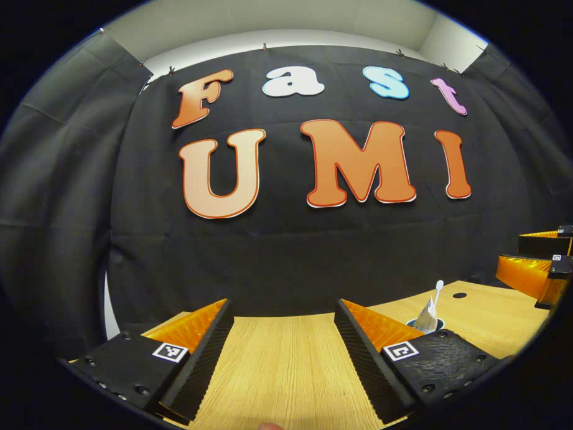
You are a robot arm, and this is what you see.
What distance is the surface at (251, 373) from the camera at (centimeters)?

21.0 centimeters

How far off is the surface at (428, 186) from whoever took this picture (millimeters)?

398 millimeters

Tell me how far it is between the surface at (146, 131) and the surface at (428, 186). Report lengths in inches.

31.2 inches

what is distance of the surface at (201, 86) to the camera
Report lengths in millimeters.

461 millimeters

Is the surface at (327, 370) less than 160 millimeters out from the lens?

no

